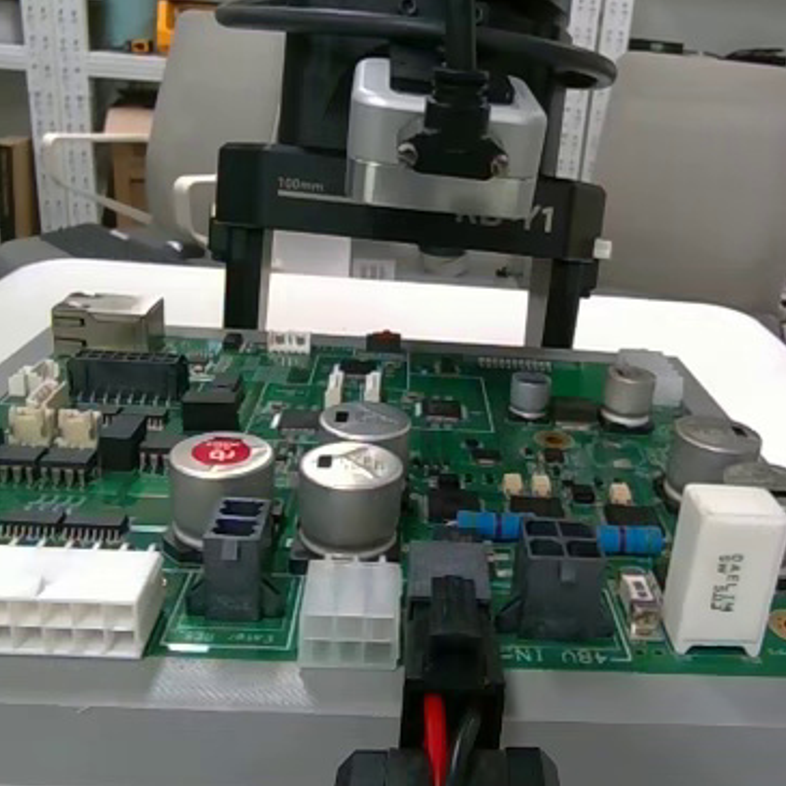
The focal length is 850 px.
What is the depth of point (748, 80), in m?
1.82
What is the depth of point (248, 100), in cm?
173.1
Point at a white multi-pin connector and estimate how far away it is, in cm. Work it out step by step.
Position in the image: (1, 599)
Edge pixels: (59, 656), (62, 550)
Apparent span = sqrt((62 - 59)^2 + (656 - 550)^2) = 106 px
Actual span: about 1.6 cm
Depth = focal length * actual span / apparent span = 850 * 1.6 / 106 = 12.8 cm
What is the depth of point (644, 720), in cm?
12.1
